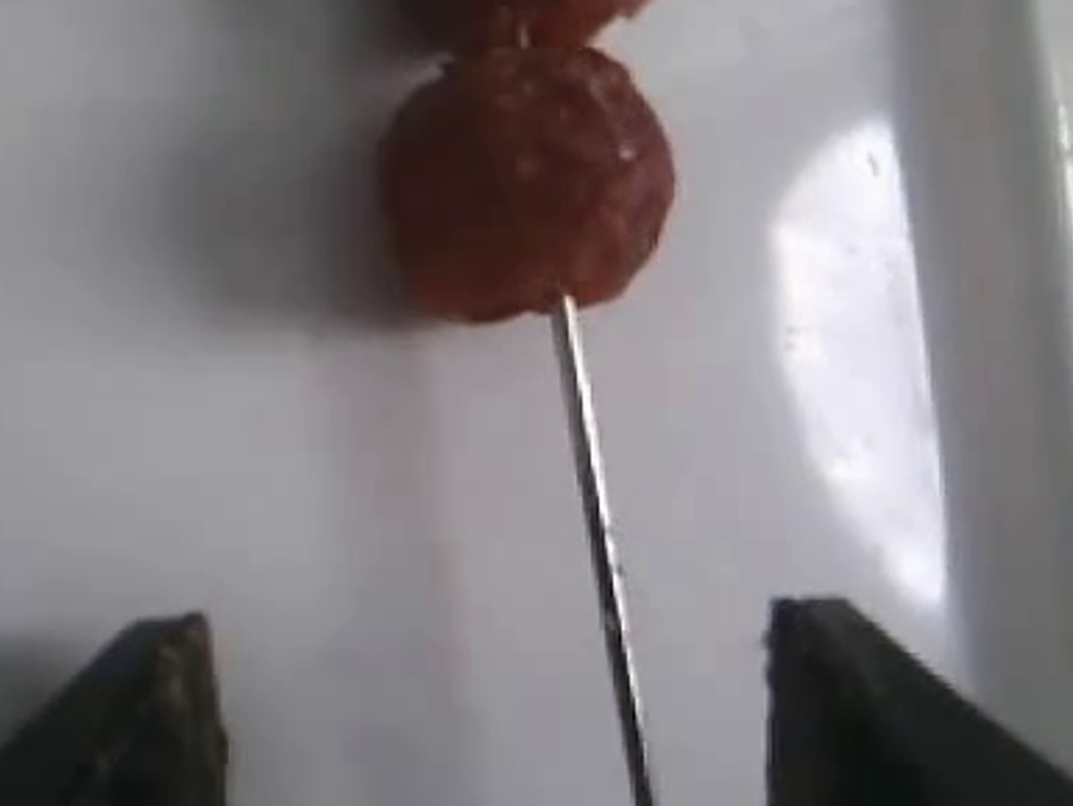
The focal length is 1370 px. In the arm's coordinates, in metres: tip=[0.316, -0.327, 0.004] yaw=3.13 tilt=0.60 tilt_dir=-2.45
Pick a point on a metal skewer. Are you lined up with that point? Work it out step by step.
Metal skewer: pixel (578, 400)
Going straight down, the gripper lands at: (395, 669)
Error right in the picture ≈ 0.021 m
Error up in the picture ≈ 0.026 m
Picture right, in the arm's axes = (cos(yaw), sin(yaw)) = (cos(3.13), sin(3.13)) = (-1.000, 0.012)
Picture up, in the arm's axes = (-sin(yaw), cos(yaw)) = (-0.012, -1.000)
Move = error right · picture right + error up · picture up = 0.021 · (-1.000, 0.012) + 0.026 · (-0.012, -1.000) = (-0.021, -0.026) m
New position = tip + move = (0.316, -0.327) + (-0.021, -0.026) = (0.295, -0.353) m
Length of the move = √((-0.021)² + (-0.026)²) = 0.033 m
Lined up (within 0.02 m)? 0.033 ≥ 0.02, so no
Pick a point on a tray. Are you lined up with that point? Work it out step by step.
Tray: pixel (15, 18)
Going straight down, the gripper lands at: (395, 669)
Error right in the picture ≈ -0.036 m
Error up in the picture ≈ 0.062 m
Picture right, in the arm's axes = (cos(yaw), sin(yaw)) = (cos(3.13), sin(3.13)) = (-1.000, 0.012)
Picture up, in the arm's axes = (-sin(yaw), cos(yaw)) = (-0.012, -1.000)
Move = error right · picture right + error up · picture up = -0.036 · (-1.000, 0.012) + 0.062 · (-0.012, -1.000) = (0.035, -0.062) m
New position = tip + move = (0.316, -0.327) + (0.035, -0.062) = (0.351, -0.389) m
Length of the move = √(0.035² + (-0.062)²) = 0.071 m
Lined up (within 0.02 m)? 0.071 ≥ 0.02, so no
